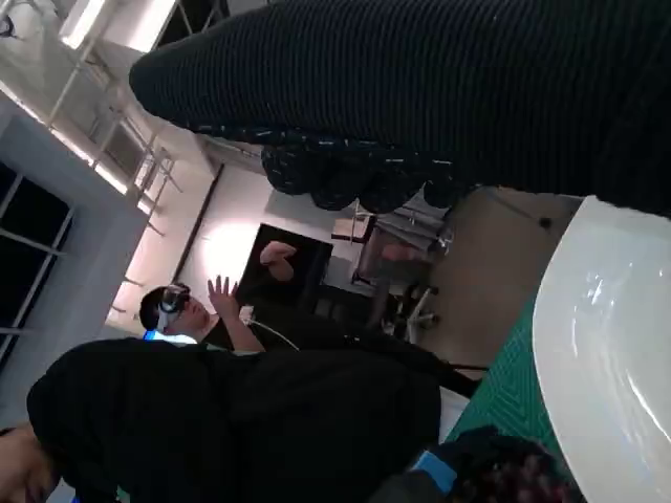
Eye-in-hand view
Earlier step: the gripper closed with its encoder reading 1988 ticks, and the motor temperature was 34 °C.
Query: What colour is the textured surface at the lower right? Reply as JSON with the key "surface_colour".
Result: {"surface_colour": "green"}
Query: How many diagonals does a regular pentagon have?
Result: A regular pentagon has five diagonals.
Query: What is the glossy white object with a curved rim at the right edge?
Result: A white plate
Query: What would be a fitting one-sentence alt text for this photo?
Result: A tilted view from a gripper shows people in dark clothes in a room, one with a hand raised, beside a white plate on a green mat.
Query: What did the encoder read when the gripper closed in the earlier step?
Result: The encoder read 1988 ticks.
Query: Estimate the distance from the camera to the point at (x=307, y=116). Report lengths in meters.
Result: About 0.072 m
